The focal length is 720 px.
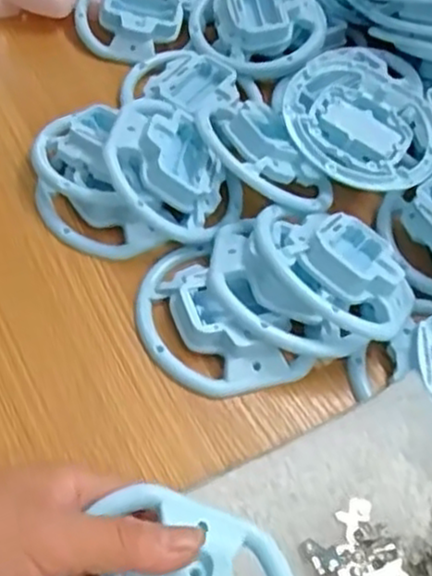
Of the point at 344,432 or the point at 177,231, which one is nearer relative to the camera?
the point at 344,432

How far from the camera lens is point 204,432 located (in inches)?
15.20

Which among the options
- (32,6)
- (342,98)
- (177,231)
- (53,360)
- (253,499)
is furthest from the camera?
(32,6)

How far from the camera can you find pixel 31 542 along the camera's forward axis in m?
0.257

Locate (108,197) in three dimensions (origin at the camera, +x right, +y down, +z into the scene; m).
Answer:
(-0.064, -0.054, 0.423)

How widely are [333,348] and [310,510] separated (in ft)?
0.283

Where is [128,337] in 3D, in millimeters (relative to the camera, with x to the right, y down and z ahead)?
(-49, 27, 402)

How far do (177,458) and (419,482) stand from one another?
0.119 meters

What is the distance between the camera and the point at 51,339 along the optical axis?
1.298 ft

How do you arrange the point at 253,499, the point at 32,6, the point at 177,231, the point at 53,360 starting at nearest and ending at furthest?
the point at 253,499 < the point at 53,360 < the point at 177,231 < the point at 32,6

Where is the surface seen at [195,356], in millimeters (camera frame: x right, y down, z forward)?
(-12, 37, 403)

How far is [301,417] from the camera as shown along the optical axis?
1.329 ft

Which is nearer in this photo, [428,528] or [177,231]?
[428,528]

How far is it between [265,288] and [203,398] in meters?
0.067

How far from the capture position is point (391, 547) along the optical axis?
0.357 meters

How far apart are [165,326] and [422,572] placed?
0.562 ft

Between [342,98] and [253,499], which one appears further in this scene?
[342,98]

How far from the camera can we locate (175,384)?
39.5 cm

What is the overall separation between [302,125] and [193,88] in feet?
0.326

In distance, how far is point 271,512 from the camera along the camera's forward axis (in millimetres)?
352

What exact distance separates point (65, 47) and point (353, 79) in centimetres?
22.7

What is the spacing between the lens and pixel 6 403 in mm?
373

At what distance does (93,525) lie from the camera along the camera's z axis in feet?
0.875
